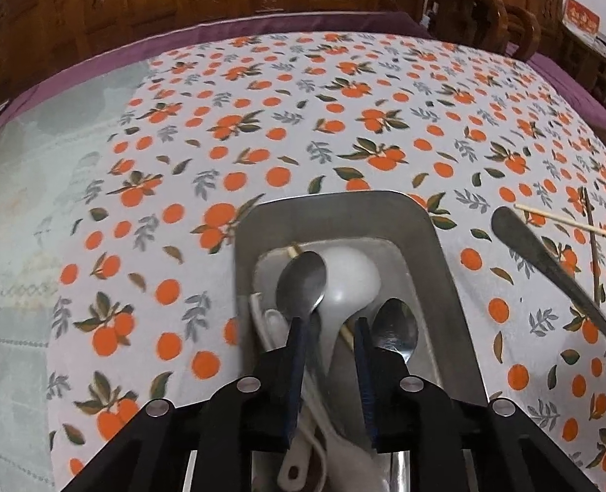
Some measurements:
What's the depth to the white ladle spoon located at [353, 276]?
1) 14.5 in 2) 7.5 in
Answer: 2
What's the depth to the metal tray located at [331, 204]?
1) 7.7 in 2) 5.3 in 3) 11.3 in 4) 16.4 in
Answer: 1
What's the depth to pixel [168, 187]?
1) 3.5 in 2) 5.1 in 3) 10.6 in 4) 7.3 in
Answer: 3
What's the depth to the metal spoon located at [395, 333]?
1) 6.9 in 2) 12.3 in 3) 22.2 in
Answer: 1
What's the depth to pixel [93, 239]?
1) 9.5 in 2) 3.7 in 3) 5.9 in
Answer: 1
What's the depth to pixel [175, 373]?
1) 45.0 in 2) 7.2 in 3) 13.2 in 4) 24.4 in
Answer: 2
